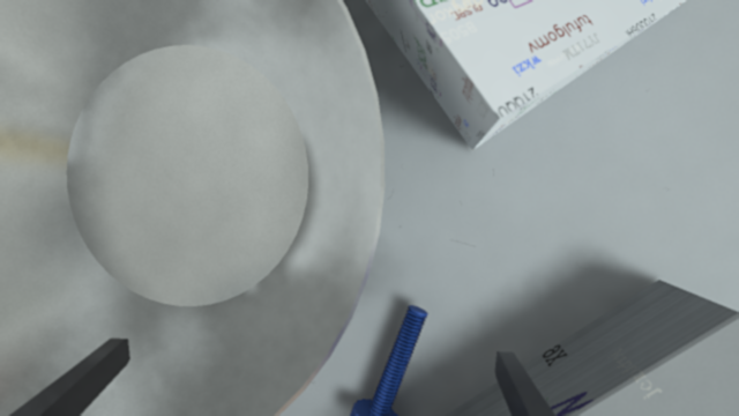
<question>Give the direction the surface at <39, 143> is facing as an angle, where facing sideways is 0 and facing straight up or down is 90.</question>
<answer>35 deg</answer>
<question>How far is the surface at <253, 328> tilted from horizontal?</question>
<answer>56 deg</answer>
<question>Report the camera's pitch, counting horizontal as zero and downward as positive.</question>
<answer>81 deg</answer>
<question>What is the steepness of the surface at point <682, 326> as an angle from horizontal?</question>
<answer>90 deg</answer>
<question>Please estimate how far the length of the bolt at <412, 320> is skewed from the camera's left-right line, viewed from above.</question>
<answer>70 deg</answer>
